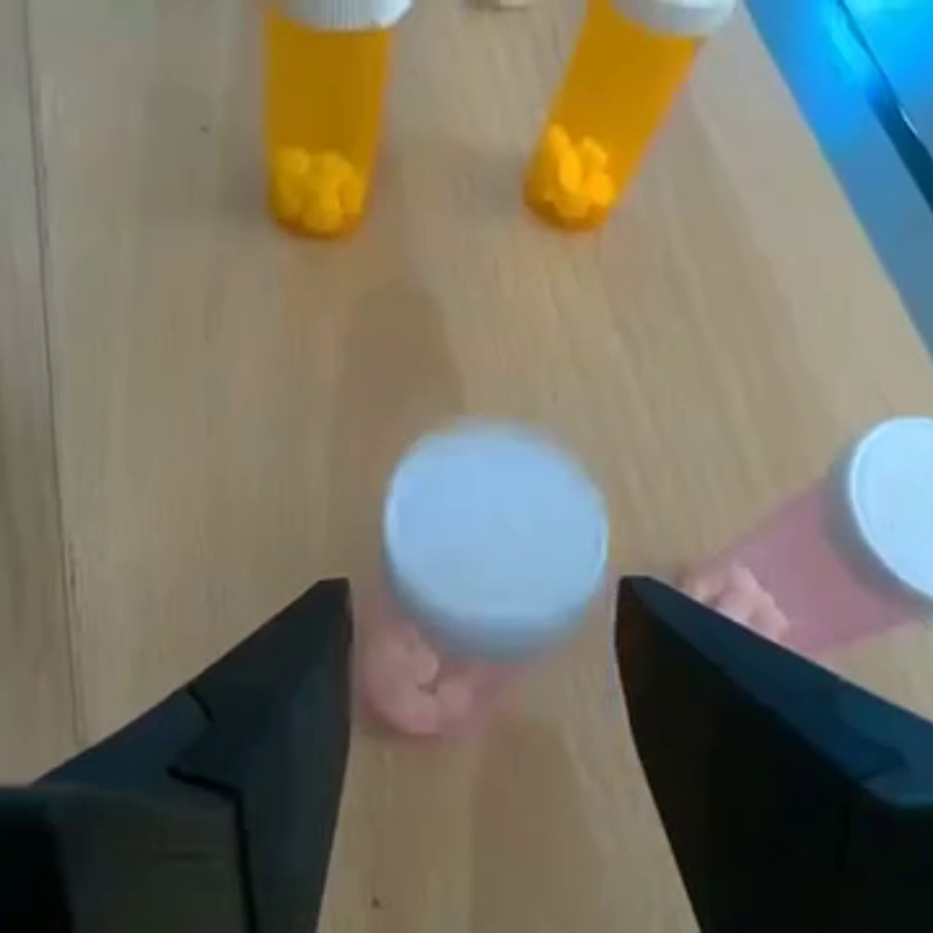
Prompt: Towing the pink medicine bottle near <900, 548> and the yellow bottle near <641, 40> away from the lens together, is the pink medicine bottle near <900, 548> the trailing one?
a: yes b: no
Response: a

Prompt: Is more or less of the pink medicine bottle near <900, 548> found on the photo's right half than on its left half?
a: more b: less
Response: a

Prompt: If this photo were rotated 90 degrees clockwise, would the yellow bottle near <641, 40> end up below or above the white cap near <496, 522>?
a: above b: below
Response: b

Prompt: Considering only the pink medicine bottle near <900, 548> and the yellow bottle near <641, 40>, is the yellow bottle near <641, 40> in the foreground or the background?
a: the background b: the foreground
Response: a

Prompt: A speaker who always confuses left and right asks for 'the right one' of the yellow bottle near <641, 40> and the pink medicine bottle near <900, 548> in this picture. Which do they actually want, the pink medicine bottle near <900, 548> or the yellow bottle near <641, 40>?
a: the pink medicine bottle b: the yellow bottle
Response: b

